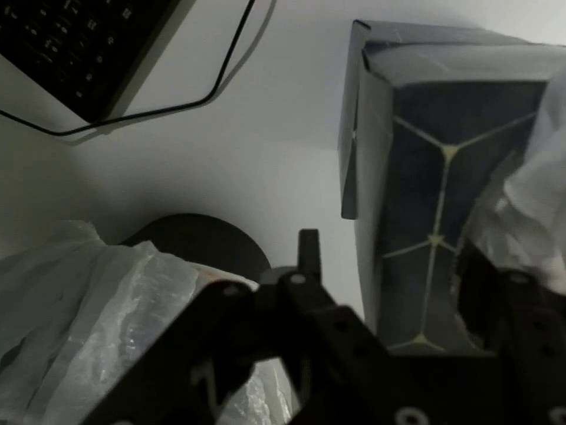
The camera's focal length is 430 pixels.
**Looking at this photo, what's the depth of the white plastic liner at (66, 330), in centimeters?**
Approximately 21.7 cm.

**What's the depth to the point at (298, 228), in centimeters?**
Approximately 44.9 cm.

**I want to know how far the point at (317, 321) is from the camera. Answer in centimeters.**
Approximately 9.7 cm.

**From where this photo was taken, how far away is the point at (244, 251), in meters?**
Approximately 0.421 m.

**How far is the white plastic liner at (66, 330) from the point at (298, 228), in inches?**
Approximately 10.5 in.

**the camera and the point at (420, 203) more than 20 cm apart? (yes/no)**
No.

